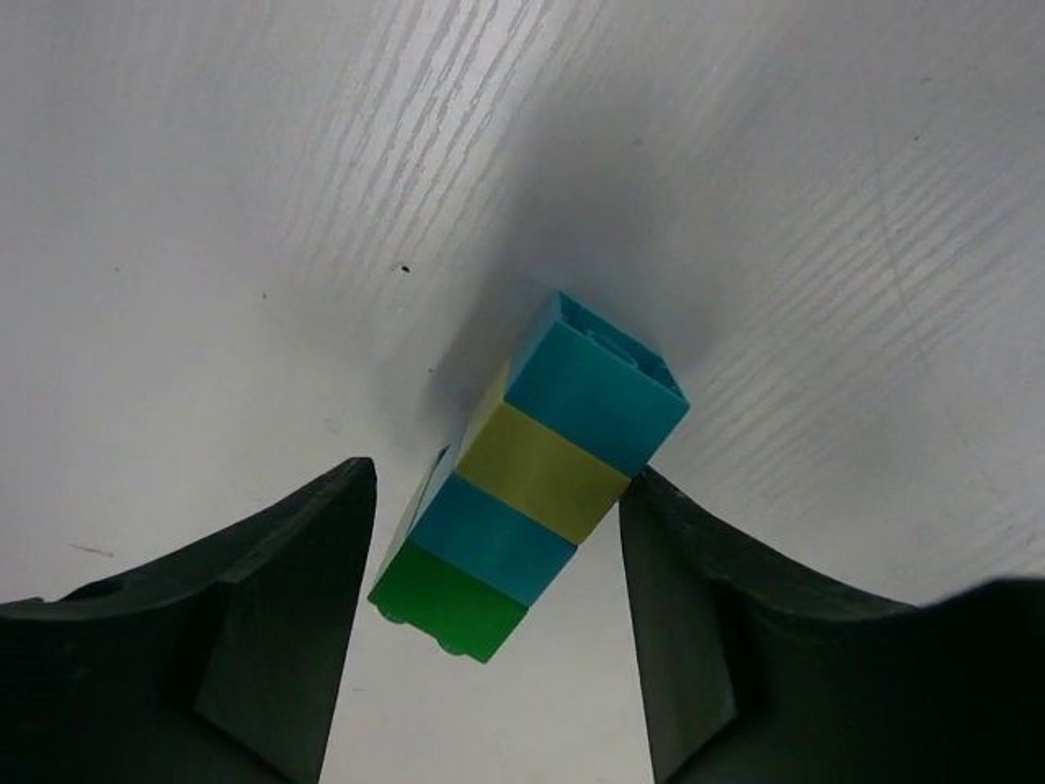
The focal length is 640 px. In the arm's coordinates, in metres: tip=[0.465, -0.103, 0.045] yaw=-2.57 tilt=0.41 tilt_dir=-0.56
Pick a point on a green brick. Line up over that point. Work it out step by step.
Green brick: at (422, 592)
Where the gripper would land: (492, 474)
Error right in the picture ≈ -0.011 m
Error up in the picture ≈ -0.017 m
Picture right, in the arm's axes = (cos(yaw), sin(yaw)) = (cos(-2.57), sin(-2.57)) = (-0.841, -0.541)
Picture up, in the arm's axes = (-sin(yaw), cos(yaw)) = (0.541, -0.841)
Move = error right * picture right + error up * picture up = -0.011 * (-0.841, -0.541) + (-0.017) * (0.541, -0.841) = (0.000, 0.020) m
Goal = tip + move = (0.465, -0.103) + (0.000, 0.020) = (0.465, -0.083) m
Length of the move = sqrt(0.000^2 + 0.020^2) = 0.02000 m
Lined up to begin with (within 0.02 m)? 0.02000 >= 0.02, so no
